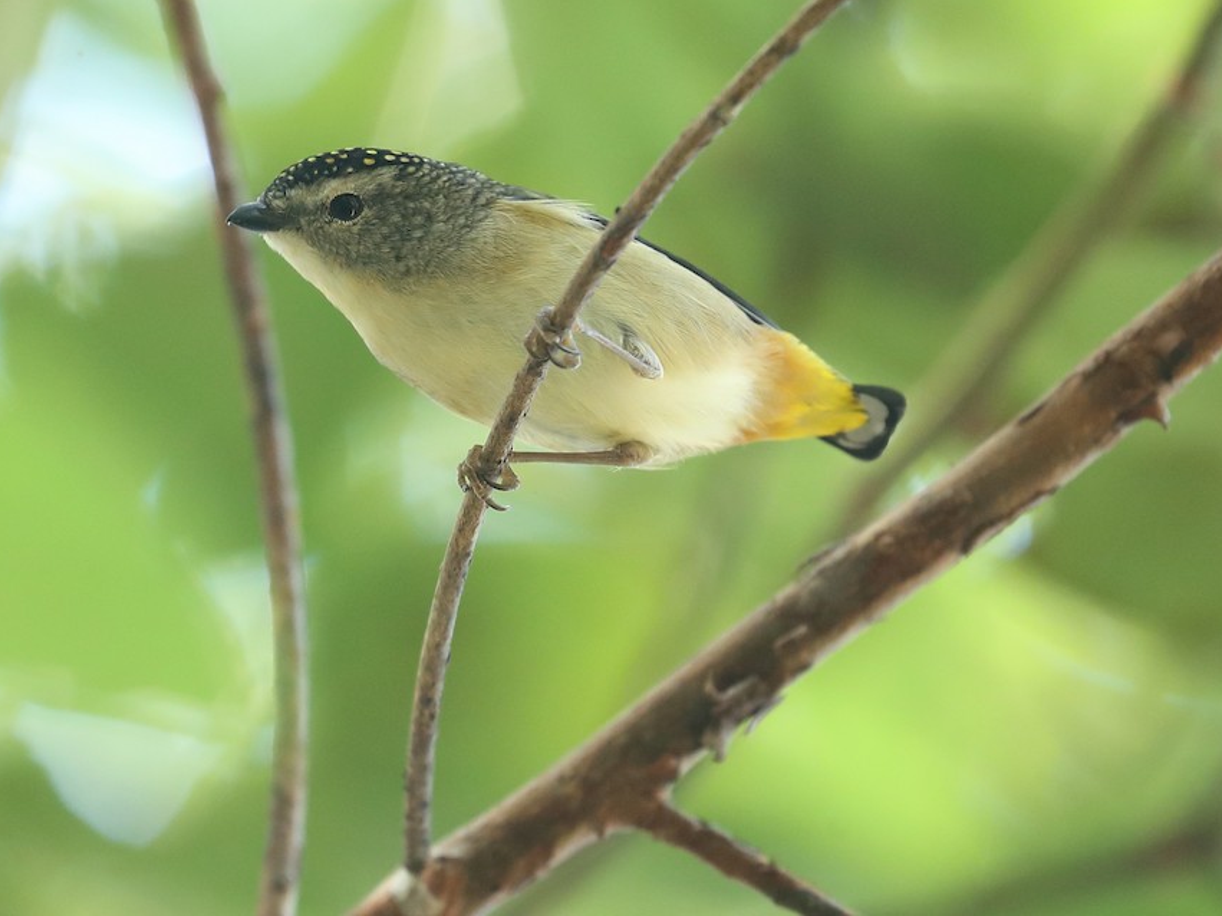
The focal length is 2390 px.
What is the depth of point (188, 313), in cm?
33.7
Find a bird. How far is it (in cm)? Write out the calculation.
Pixel: (501, 286)
Opposite edges: (249, 204), (885, 447)
Size in pixels = √((885 − 249)² + (447 − 204)²) = 681 px
Real size ≈ 8.8 cm
Distance from the camera = focal length × real size / size in pixels = 2390 × 8.8 / 681 = 30.9 cm
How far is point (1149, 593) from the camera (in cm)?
32.7
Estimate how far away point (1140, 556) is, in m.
0.328
